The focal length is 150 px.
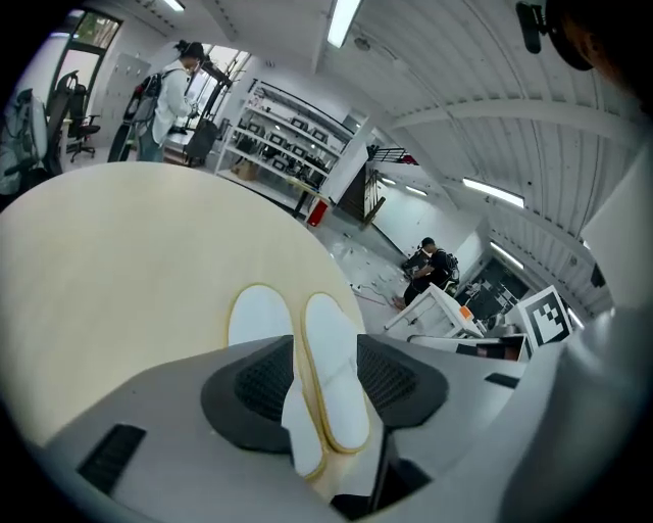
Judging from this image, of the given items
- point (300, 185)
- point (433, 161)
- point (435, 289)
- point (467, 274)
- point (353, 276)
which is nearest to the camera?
point (435, 289)

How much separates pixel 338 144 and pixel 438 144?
2.11m

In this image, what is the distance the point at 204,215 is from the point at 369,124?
3.72m

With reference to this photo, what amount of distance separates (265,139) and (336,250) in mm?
2414

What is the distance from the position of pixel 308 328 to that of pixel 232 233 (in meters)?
0.30

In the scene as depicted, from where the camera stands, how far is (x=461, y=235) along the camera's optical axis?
3595 mm

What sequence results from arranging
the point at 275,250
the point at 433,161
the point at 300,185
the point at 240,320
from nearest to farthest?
the point at 240,320 < the point at 275,250 < the point at 300,185 < the point at 433,161

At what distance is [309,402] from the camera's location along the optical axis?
0.16m

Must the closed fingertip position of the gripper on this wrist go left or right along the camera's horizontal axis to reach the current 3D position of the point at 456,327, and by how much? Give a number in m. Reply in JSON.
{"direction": "right", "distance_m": 1.089}

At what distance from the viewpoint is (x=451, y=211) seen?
396.4cm

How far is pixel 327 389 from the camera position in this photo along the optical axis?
0.594 feet

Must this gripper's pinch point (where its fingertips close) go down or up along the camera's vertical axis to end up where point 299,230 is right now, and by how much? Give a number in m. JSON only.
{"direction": "up", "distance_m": 0.176}

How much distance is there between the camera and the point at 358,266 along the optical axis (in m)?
2.85

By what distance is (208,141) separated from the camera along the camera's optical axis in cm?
126.0

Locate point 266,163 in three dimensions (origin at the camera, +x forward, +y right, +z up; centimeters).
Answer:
(248.1, -113.6, 181.4)

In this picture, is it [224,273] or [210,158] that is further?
[210,158]

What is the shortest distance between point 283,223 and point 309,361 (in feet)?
1.58

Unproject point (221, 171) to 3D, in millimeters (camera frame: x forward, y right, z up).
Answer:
(2413, -2072, 1769)

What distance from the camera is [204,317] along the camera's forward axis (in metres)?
0.18

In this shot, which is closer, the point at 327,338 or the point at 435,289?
the point at 327,338

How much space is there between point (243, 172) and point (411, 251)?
524.2 centimetres

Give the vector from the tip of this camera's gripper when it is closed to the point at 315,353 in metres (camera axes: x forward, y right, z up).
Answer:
(0.111, -0.027, -0.092)

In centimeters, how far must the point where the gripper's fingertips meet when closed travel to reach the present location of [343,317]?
21.4

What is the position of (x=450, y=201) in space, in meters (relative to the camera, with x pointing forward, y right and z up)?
(3.730, 3.655, 1.786)

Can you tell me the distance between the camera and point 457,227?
12.276ft

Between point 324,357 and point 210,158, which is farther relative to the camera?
point 210,158

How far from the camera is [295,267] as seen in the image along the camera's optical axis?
39.5cm
